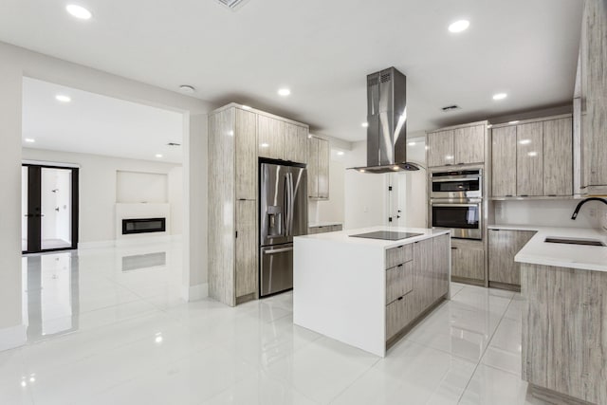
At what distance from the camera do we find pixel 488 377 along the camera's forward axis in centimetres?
202

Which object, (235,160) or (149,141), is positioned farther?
(149,141)

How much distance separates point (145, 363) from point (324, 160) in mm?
3918

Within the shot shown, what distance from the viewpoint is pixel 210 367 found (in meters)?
2.14

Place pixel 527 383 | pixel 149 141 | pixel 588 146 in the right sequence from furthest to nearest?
pixel 149 141
pixel 527 383
pixel 588 146

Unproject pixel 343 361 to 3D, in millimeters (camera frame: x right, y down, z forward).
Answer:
(317, 1252, 2203)

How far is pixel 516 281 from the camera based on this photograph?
385 cm

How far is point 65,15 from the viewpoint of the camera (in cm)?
207

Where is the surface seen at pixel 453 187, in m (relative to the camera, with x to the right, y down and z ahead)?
(2.31, -0.23, 4.32)

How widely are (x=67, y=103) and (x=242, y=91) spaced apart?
268 centimetres

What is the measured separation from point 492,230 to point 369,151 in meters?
2.40

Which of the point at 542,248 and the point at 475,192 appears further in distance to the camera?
the point at 475,192

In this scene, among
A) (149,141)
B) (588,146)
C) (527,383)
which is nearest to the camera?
(588,146)

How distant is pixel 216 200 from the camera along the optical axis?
3654mm

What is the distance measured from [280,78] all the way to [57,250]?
25.9 feet

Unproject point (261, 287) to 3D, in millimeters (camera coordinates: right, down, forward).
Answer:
(-558, 1128, 3705)

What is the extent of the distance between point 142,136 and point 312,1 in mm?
5215

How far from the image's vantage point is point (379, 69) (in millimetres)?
2918

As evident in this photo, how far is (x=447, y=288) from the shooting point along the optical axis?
3561 millimetres

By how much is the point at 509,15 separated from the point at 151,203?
9717mm

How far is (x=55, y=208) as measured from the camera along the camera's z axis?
30.6ft

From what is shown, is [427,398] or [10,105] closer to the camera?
[427,398]

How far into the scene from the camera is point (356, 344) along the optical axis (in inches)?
95.0
